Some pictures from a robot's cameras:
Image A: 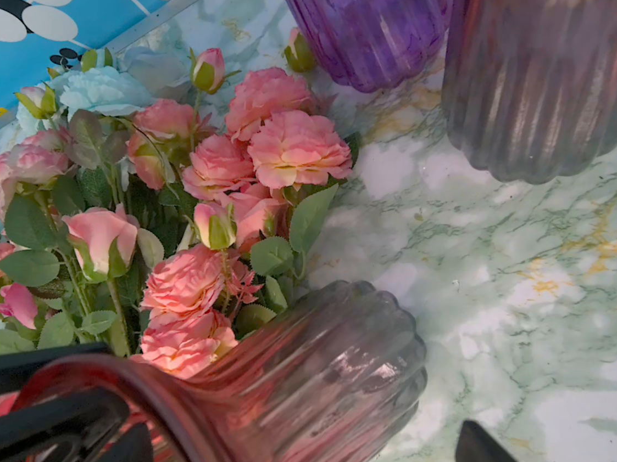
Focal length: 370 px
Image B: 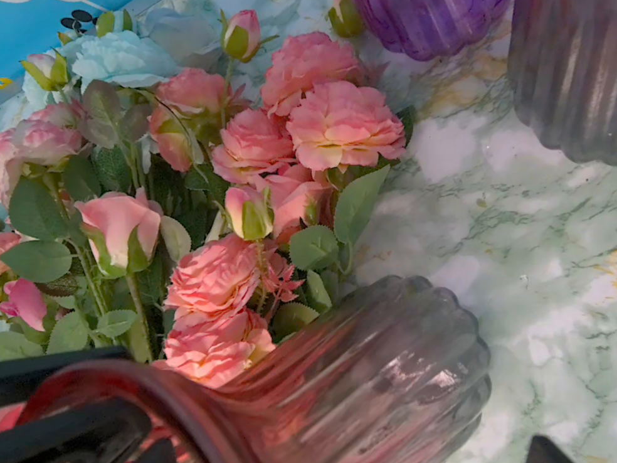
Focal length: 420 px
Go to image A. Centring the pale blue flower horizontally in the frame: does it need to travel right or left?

right

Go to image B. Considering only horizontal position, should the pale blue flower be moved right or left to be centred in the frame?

right

